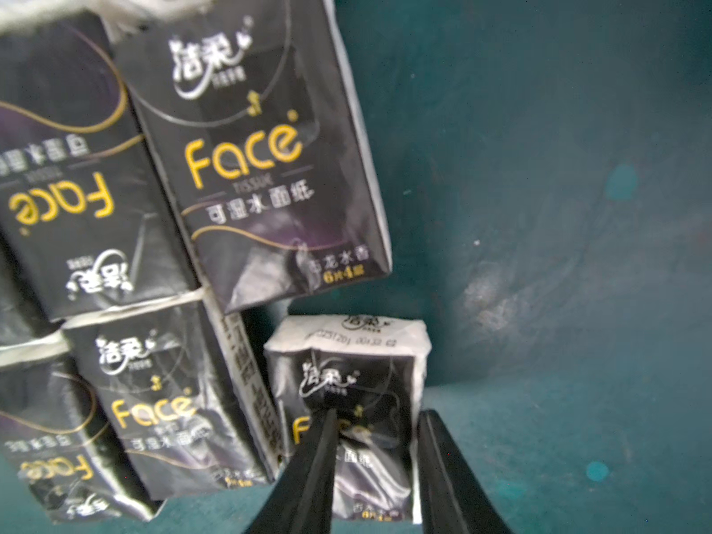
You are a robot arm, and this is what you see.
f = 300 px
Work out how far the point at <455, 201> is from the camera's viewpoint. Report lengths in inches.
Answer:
3.6 in
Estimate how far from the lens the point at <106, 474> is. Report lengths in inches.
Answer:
3.9 in
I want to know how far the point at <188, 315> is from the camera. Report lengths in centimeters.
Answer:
8.4 cm
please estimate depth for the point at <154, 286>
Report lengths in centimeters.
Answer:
8.2 cm
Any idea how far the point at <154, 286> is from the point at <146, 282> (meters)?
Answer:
0.002 m
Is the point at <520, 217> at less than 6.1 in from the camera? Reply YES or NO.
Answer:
YES
